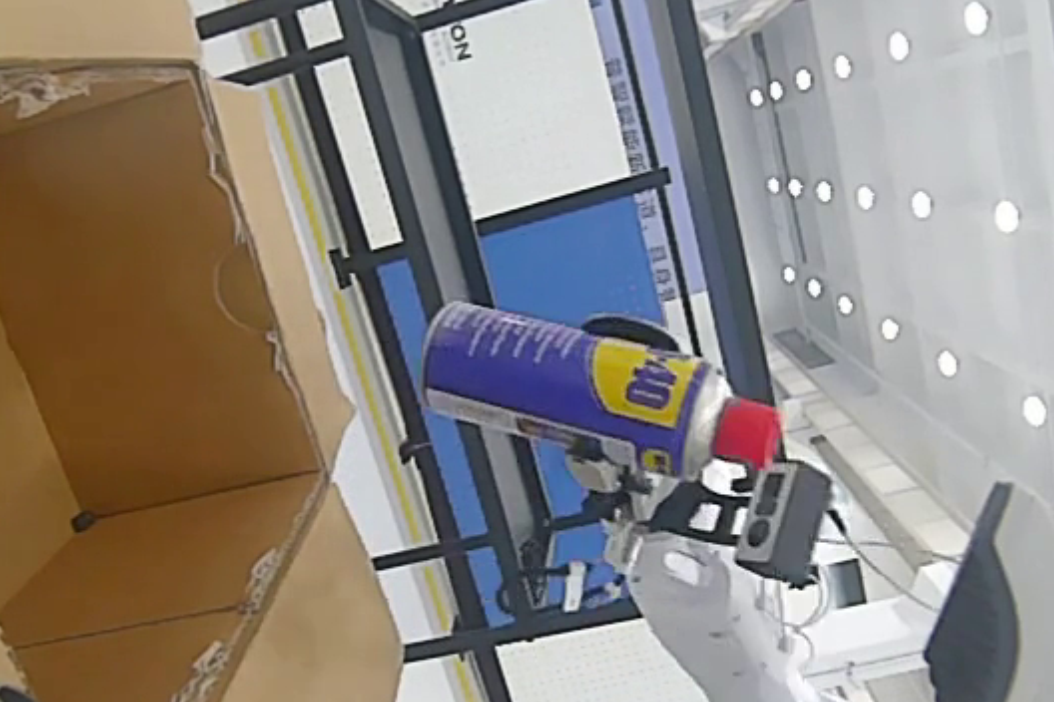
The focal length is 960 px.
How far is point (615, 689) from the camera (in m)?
3.59
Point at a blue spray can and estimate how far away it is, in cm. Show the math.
Position in the image: (665, 413)
Edges: (426, 355), (779, 441)
Size in the image = √((779 − 426)² + (441 − 355)²) = 363 px
True size ≈ 19.3 cm
Depth = focal length × true size / size in the image = 960 × 19.3 / 363 = 51.0 cm
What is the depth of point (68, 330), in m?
0.53
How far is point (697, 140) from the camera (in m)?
1.03
